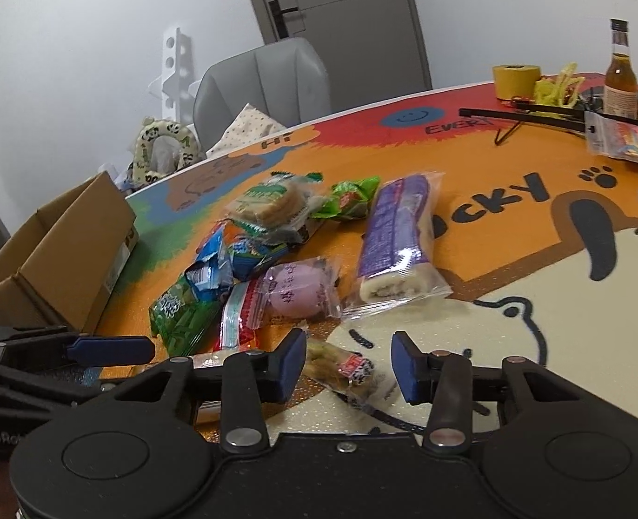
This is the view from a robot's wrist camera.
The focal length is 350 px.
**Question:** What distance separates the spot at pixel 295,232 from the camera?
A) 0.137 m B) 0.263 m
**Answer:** B) 0.263 m

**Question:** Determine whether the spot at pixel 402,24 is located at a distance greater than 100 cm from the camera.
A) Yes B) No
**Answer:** A) Yes

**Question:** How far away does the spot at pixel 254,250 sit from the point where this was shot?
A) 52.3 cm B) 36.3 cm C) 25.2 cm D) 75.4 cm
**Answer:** C) 25.2 cm

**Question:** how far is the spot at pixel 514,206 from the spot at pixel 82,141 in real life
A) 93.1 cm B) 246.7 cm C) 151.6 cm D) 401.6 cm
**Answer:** B) 246.7 cm

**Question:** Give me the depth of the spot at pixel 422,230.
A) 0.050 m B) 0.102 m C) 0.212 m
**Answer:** C) 0.212 m

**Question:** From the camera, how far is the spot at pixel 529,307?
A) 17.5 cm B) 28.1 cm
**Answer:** A) 17.5 cm

